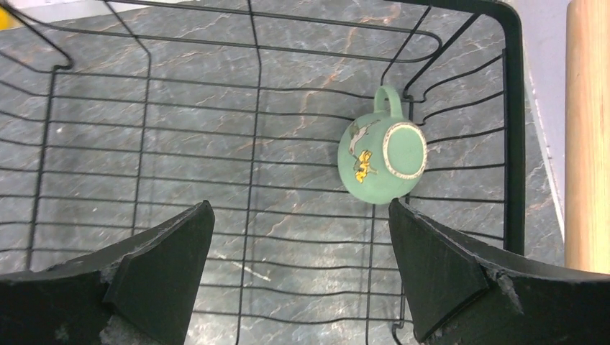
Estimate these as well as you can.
Q1. Which half of the picture would contain the wooden handle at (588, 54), right or left, after a flip that keeps the left and right edges where they are?
A1. right

Q2. If this were one lens of a stereo pair, which would show the smaller disparity between left and right images: the wooden handle or the pale green mug?
A2. the pale green mug

Q3. Which of the wooden handle or the pale green mug sits with a smaller gap to the image's lower border?
A3. the pale green mug

Q4. In which direction, rightward or leftward from the camera, would a sideways sweep of the wooden handle bring it into contact with the pale green mug?
A4. leftward

Q5. Is the claim 'the wooden handle is nearer the camera than the pale green mug' true?
A5. yes

